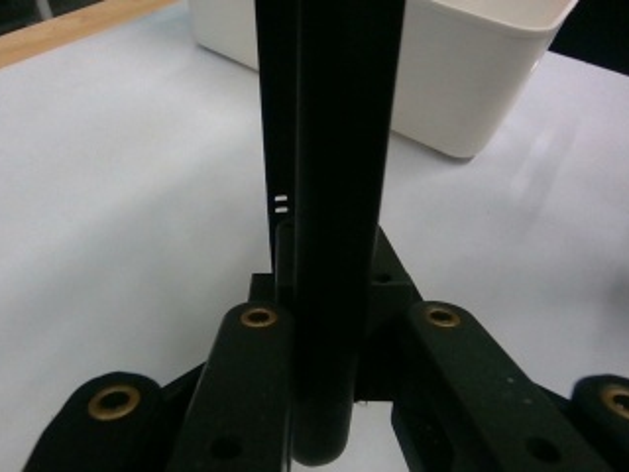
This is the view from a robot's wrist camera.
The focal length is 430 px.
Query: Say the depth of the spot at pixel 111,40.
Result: I'd say 37.1 cm.
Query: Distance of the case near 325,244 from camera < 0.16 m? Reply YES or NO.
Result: YES
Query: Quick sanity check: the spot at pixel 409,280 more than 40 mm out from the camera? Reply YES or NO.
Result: YES
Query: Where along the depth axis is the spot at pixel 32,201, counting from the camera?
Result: Its depth is about 23.6 cm.
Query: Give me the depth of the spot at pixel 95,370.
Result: It's 17.9 cm away.
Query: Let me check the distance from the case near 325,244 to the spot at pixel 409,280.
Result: 2.6 cm
